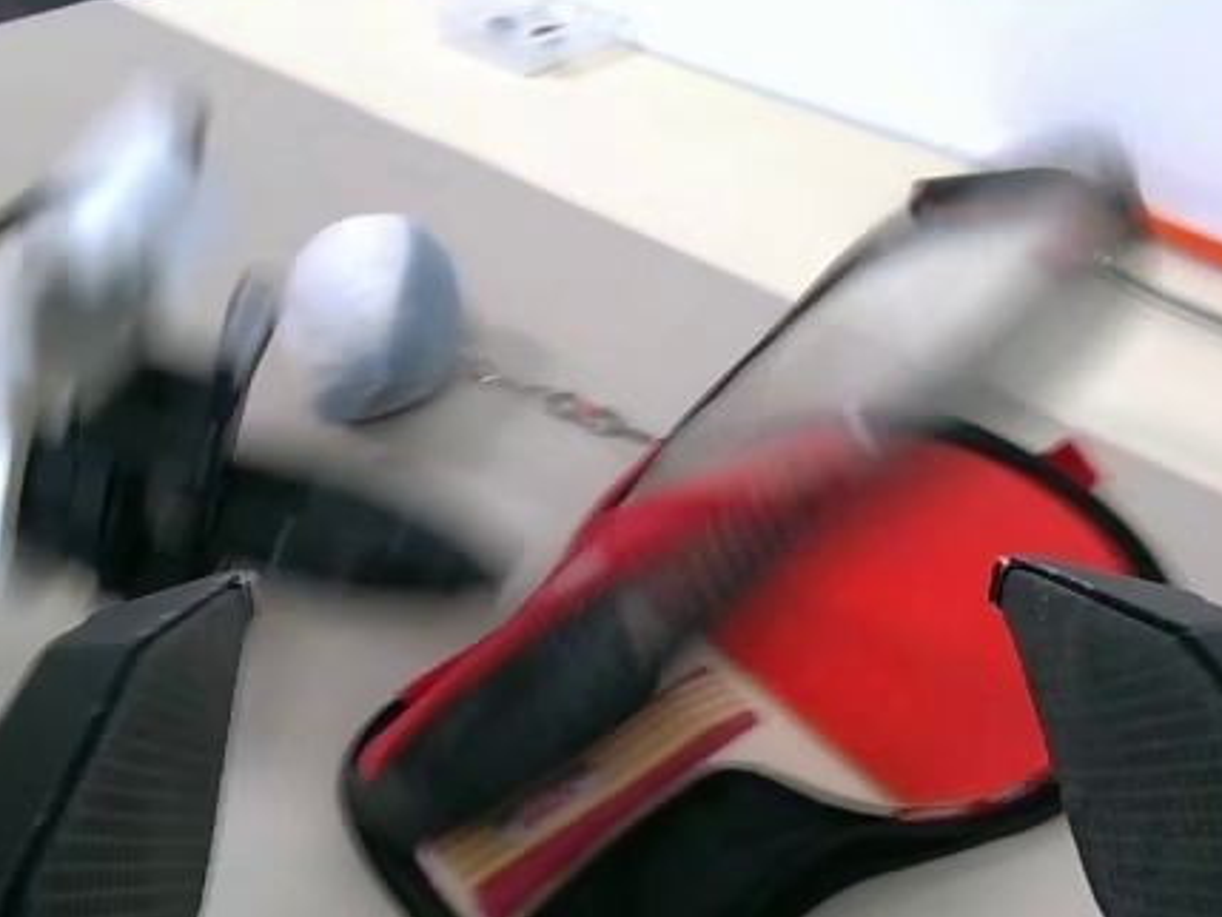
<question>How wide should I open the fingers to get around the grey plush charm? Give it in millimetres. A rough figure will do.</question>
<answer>61</answer>
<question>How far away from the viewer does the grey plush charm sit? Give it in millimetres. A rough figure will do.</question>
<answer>377</answer>
